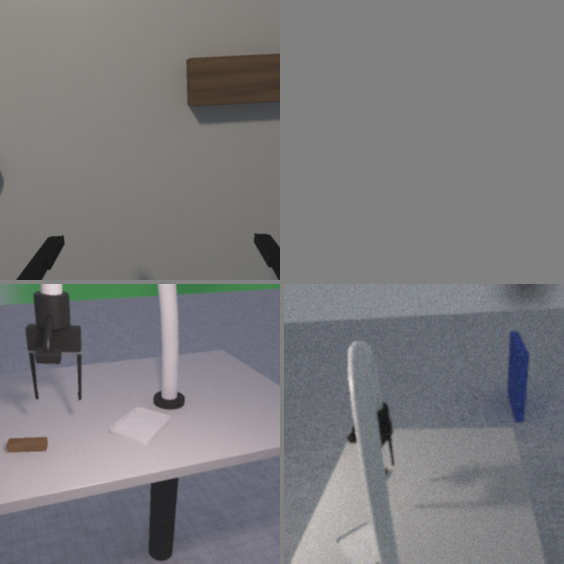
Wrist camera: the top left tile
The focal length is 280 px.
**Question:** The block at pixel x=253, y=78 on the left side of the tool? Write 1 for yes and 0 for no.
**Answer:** 0

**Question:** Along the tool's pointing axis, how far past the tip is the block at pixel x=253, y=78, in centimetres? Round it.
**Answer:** Close to 7 centimetres.

